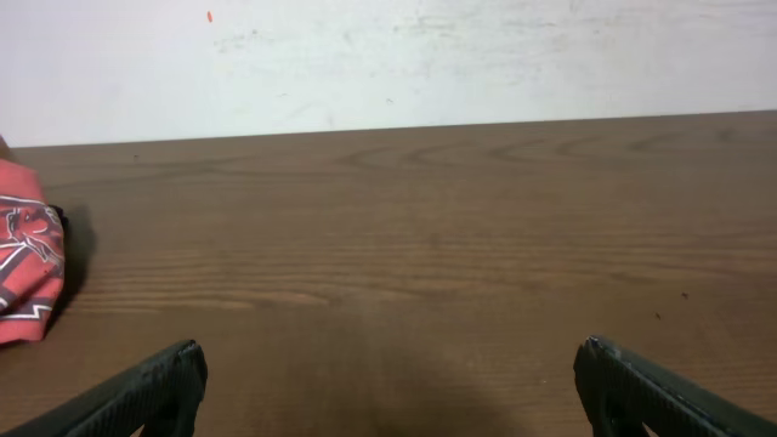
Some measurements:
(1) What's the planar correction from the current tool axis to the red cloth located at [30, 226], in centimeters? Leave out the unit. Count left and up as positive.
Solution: (30.0, -7.6)
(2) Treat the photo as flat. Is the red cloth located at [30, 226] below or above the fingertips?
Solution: above
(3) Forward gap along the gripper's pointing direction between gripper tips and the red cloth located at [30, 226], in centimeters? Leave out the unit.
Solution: 21.7
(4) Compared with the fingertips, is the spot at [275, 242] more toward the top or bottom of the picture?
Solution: top
